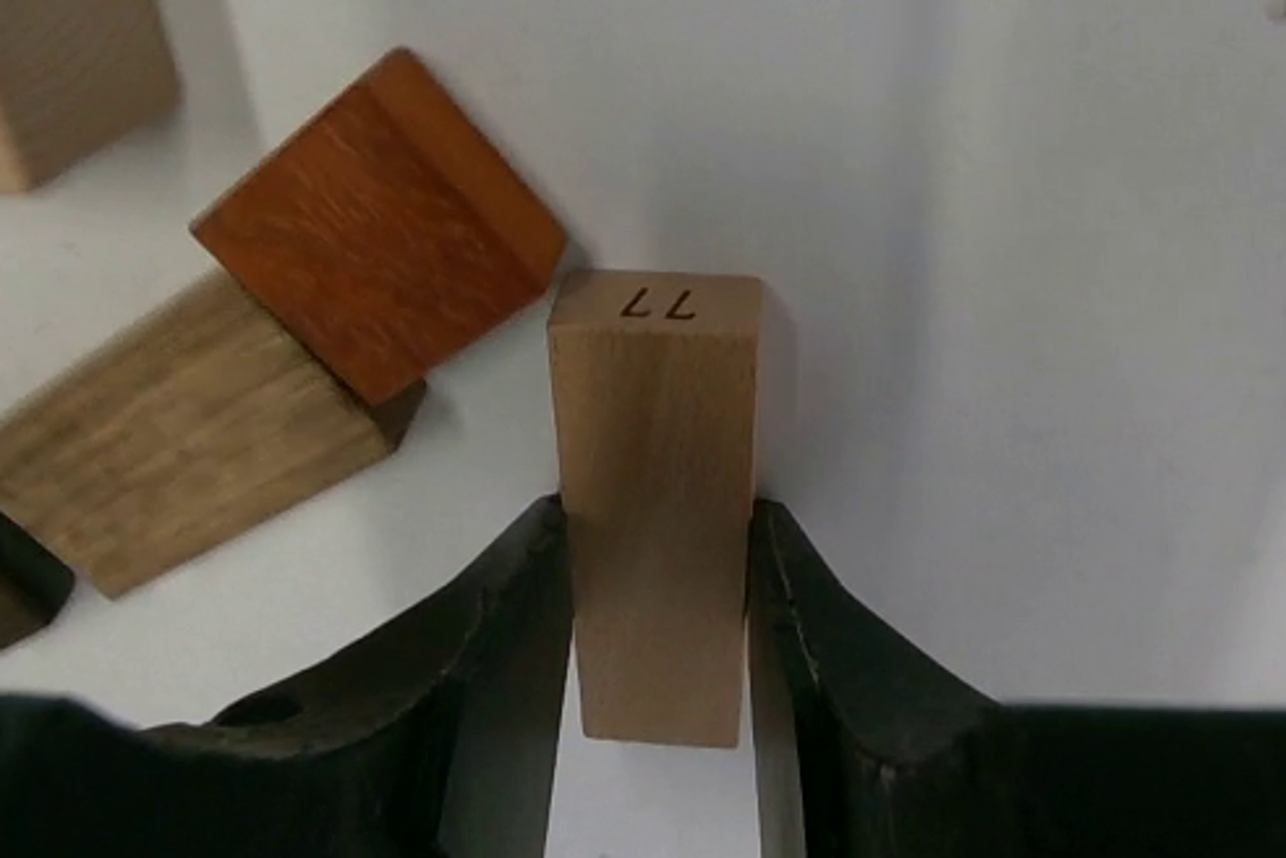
Seen from the wrist camera, is moving the grainy tan block seen at (x=652, y=351) toward the reddish-brown block seen at (x=382, y=234) a move to the right or to the left?

left

From this view, does the grainy tan block seen at (x=652, y=351) appear narrower than 5 cm?

Yes

Does the reddish-brown block seen at (x=382, y=234) measure over 2 cm across?

Yes

